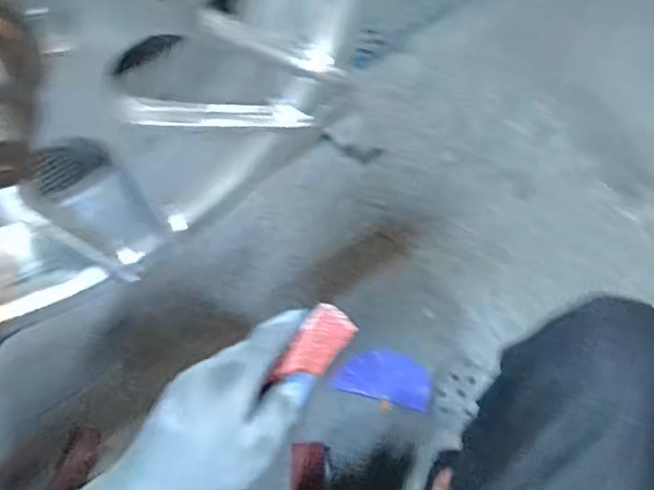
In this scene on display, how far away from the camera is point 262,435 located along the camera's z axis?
40.1 centimetres

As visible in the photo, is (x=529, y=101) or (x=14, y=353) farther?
(x=529, y=101)

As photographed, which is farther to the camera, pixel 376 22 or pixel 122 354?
pixel 376 22

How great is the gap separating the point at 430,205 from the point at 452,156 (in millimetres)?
94

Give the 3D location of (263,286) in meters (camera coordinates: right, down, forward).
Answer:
(-0.101, 0.066, 0.974)

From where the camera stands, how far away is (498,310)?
3.068ft

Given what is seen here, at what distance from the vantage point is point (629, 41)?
107.8 cm

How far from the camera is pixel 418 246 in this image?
989mm

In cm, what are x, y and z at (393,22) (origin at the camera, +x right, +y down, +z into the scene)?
(12.1, -40.8, 112.9)

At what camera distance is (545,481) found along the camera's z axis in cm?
43.4

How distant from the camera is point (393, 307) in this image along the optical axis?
951 mm

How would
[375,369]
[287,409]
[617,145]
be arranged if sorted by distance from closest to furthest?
[287,409] < [375,369] < [617,145]

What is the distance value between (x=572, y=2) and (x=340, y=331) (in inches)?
37.85

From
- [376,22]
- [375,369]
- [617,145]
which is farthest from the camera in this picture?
[376,22]

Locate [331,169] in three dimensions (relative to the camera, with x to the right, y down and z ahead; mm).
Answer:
(8, -126, 1033)

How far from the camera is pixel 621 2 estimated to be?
110.9 centimetres

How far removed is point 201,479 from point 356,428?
50.2 cm

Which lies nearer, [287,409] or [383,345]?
[287,409]

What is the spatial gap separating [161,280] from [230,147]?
0.422 meters

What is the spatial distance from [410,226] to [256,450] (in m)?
0.657

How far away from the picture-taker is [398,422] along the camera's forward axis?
2.796 ft

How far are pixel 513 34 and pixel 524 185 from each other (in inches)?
12.86

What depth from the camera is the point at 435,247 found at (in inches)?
38.69
